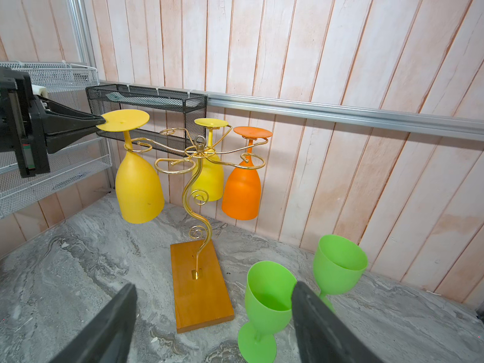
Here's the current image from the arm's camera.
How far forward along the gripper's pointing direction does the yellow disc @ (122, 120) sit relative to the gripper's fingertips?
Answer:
9.3 in
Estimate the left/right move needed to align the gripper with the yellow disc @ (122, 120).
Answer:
Left 5.4 in
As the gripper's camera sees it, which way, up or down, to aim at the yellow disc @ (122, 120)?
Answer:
Up
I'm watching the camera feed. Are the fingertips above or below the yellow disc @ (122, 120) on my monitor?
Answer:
Below
